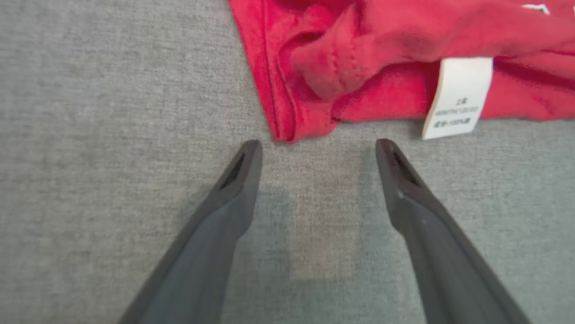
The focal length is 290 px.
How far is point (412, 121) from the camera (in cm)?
12.2
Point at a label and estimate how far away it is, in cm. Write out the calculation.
Position in the image: (458, 97)
Edges: (448, 136), (470, 57)
Size in the image = sqrt((470 - 448)^2 + (136 - 57)^2) = 82 px
True size: about 3.1 cm
Distance from the camera = focal length * true size / size in the image = 290 * 3.1 / 82 = 11.0 cm
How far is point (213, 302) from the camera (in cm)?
6.7
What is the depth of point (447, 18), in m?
0.088
